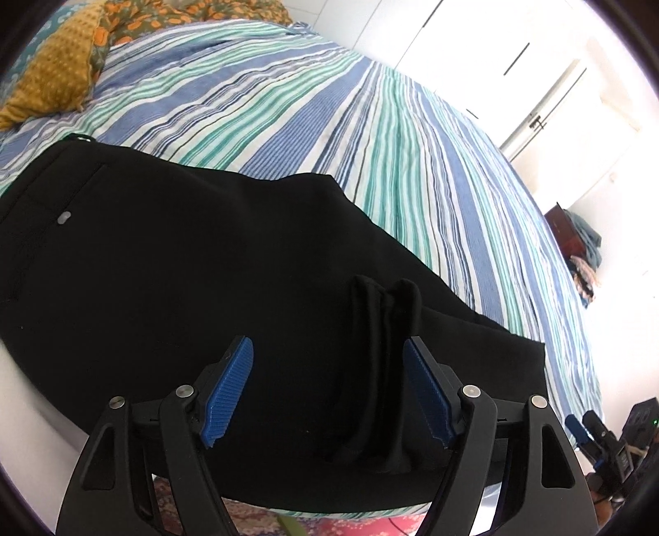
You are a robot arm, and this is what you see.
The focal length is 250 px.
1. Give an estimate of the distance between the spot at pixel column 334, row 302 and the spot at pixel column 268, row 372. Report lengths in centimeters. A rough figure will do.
7
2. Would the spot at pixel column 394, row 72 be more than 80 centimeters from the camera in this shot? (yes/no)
Yes
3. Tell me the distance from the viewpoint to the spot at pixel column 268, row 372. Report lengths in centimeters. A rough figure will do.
13
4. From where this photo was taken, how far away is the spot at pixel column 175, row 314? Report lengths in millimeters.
125
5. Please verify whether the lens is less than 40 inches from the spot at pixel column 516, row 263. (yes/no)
Yes
